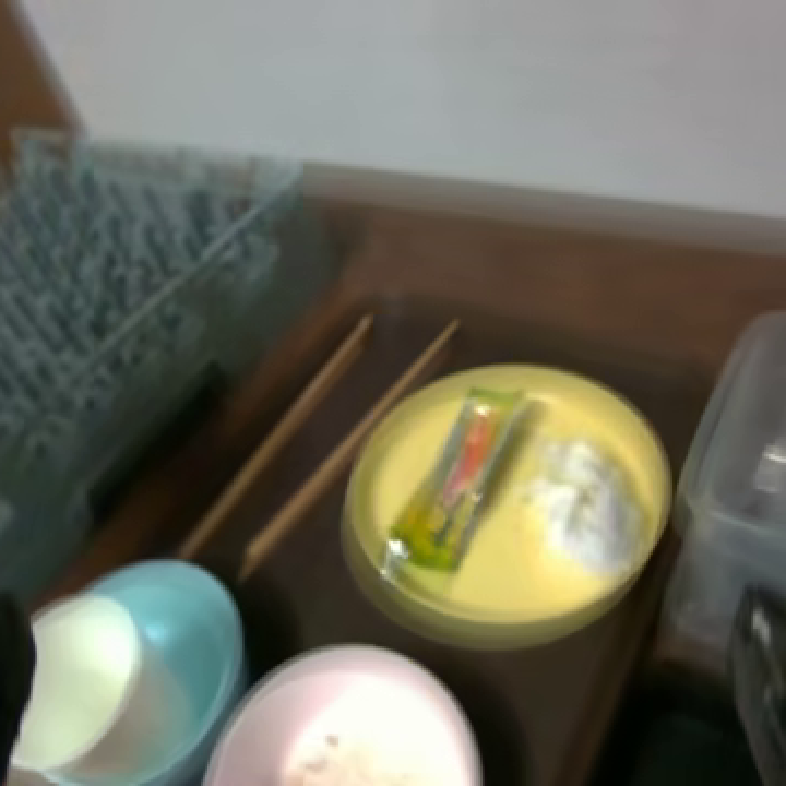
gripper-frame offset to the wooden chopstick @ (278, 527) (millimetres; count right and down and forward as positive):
-60, 201, 310
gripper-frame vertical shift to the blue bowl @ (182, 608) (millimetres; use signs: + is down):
204
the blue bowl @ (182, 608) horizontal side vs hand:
left
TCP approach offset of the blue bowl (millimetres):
236
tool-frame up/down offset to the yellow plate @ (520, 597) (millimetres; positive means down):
192
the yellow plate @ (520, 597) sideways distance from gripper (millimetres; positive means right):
82
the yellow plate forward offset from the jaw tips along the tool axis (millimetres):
234
